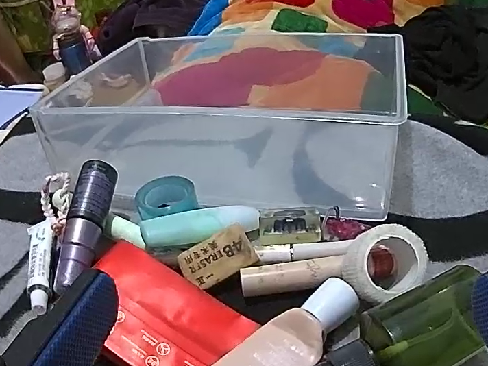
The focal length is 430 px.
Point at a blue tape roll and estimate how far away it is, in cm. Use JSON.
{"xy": [168, 194], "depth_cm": 26.7}
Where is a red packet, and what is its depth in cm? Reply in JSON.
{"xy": [172, 330], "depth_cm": 17.8}
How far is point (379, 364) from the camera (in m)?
0.151
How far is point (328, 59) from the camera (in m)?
0.364
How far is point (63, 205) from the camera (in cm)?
27.6
